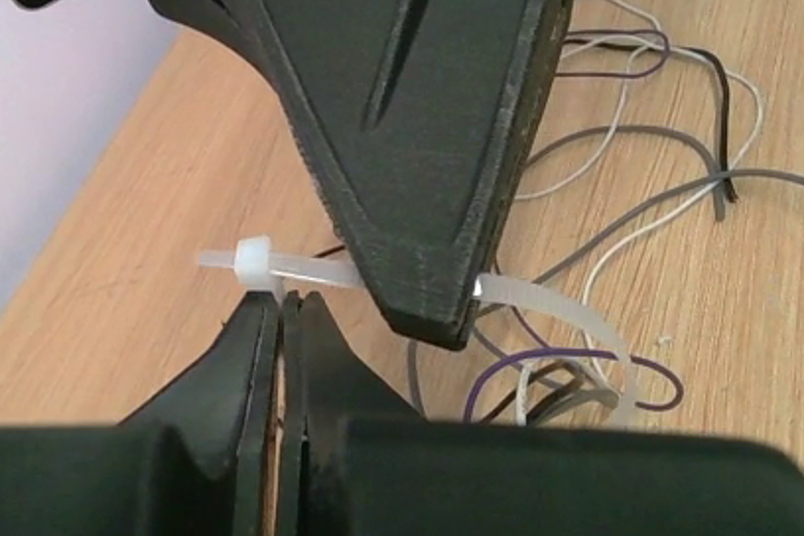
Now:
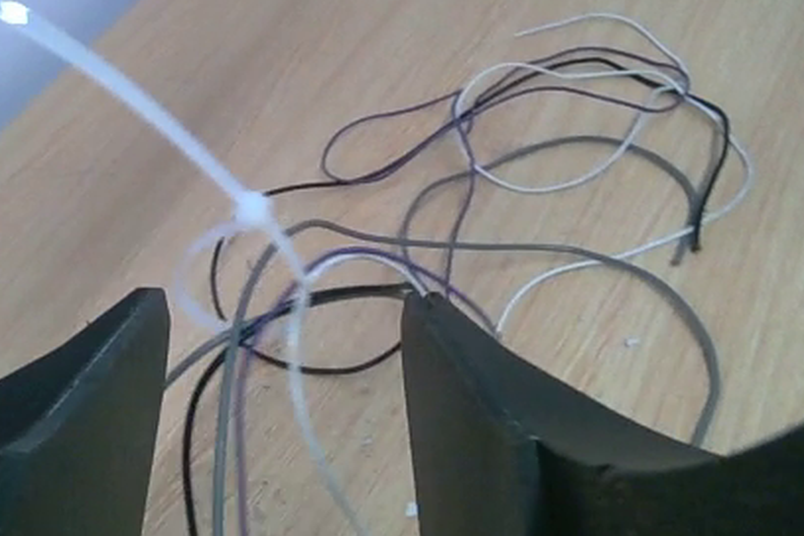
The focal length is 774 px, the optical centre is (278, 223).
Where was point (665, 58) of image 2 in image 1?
[639, 21]
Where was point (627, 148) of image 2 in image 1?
[618, 129]
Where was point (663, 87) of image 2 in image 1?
[640, 48]
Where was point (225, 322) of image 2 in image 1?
hidden
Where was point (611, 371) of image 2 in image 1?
[648, 375]
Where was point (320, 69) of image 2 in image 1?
hidden
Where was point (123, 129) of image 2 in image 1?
[141, 230]
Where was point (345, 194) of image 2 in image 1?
hidden
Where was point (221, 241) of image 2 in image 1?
hidden
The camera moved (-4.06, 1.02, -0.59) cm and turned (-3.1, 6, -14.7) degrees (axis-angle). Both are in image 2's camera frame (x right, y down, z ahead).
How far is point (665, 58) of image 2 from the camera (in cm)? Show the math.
Same point in image 1: (639, 21)
Lens distortion: small
Without the rotation = (639, 21) rotated by (3.1, -6, 14.7) degrees = (592, 72)
Parallax in x = 592 - 665 = -73 px
Pixels from centre = 592 - 278 = 314 px
Depth = (focal length × move right - pixels from centre × move ahead) / parallax = (774 × (-4.06) - 314 × (-0.59)) / (-73) = (-3142.44 - (-185.26)) / (-73) = -2957.18 / (-73) = 40.5 cm
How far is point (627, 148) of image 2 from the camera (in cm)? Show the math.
Same point in image 1: (618, 129)
Lens distortion: small
Without the rotation = (618, 129) rotated by (3.1, -6, 14.7) degrees = (545, 168)
Parallax in x = 545 - 627 = -82 px
Pixels from centre = 545 - 278 = 267 px
Depth = (focal length × move right - pixels from centre × move ahead) / parallax = (774 × (-4.06) - 267 × (-0.59)) / (-82) = (-3142.44 - (-157.53)) / (-82) = -2984.91 / (-82) = 36.4 cm
